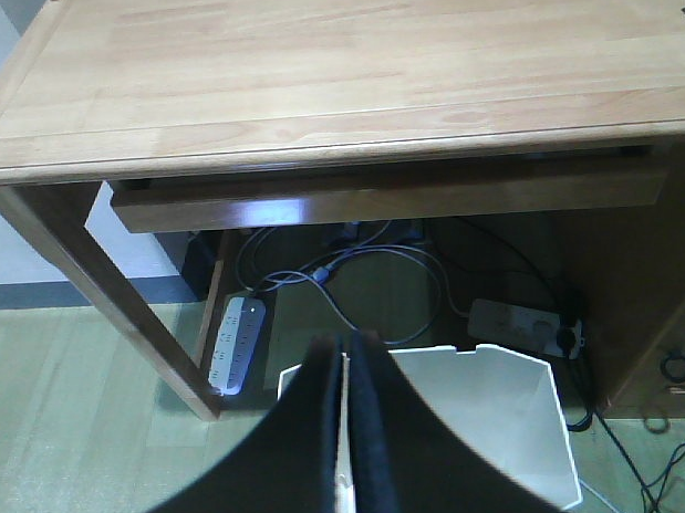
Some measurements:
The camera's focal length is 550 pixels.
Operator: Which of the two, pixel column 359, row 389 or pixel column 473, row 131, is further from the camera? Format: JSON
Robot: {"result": "pixel column 473, row 131"}
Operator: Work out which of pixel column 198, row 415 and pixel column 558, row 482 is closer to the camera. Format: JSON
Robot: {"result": "pixel column 558, row 482"}
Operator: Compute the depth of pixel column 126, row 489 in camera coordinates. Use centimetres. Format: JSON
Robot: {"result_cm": 108.7}
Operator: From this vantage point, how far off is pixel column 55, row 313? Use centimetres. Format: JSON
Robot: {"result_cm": 135.4}
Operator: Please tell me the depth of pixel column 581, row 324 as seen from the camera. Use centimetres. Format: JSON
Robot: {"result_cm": 111.0}
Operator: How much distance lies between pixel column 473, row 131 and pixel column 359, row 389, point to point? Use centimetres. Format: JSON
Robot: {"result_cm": 40.1}
